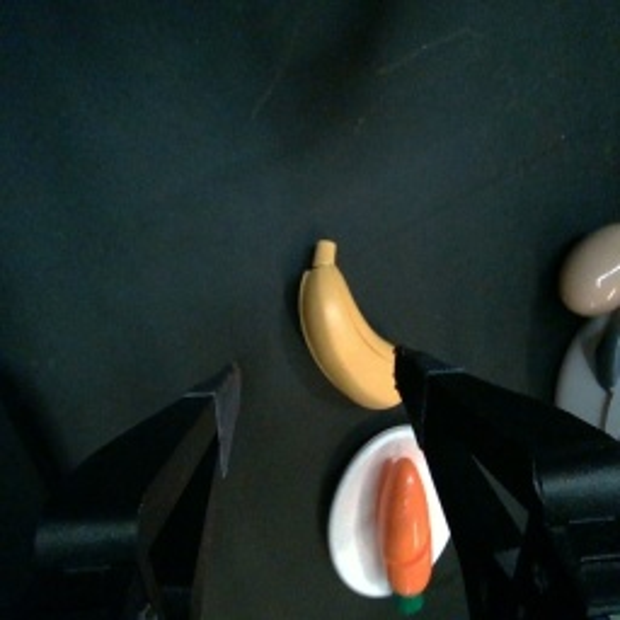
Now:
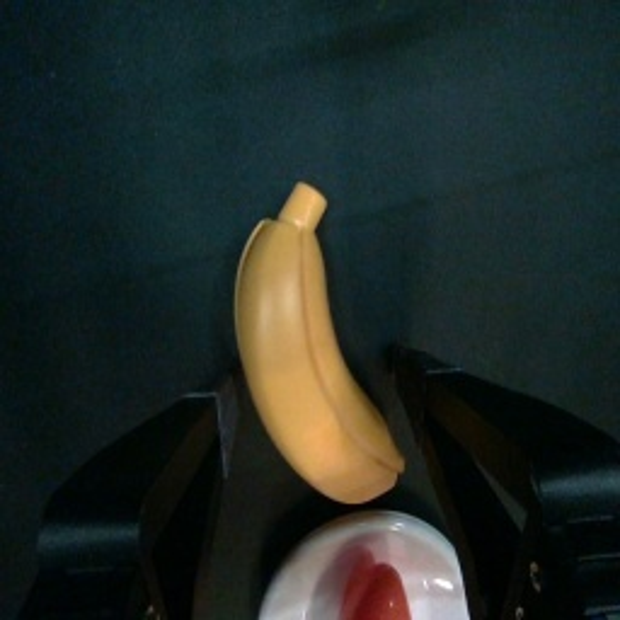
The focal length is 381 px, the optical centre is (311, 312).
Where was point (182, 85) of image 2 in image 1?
[243, 194]
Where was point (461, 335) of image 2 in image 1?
[433, 309]
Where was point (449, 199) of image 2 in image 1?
[414, 227]
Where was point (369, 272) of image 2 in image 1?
[372, 284]
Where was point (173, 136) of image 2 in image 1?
[239, 228]
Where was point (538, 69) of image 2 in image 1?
[454, 139]
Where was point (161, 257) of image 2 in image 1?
[237, 310]
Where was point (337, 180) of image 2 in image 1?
[346, 231]
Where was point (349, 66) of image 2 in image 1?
[346, 160]
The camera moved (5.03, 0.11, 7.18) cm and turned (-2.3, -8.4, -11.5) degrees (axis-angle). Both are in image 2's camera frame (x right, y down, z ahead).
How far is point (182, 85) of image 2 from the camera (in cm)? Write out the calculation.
Match in image 1: (243, 194)
Lens distortion: small, but non-square pixels can throw off triangulation
Estimated depth ~ 13.5 cm
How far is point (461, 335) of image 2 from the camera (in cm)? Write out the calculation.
Match in image 1: (433, 309)
Lens distortion: small
Corrected for the turn = (433, 309) rotated by (2.3, 8.4, 11.5) degrees = (497, 325)
Parallax in x = 497 - 461 = 36 px
Pixels from centre = 497 - 311 = 186 px
Depth = (focal length * move right - pixels from centre * move ahead) / parallax = (381 * 5.03 - 186 * 7.18) / 36 = (1916.43 - 1335.48) / 36 = 580.95 / 36 = 16.1 cm
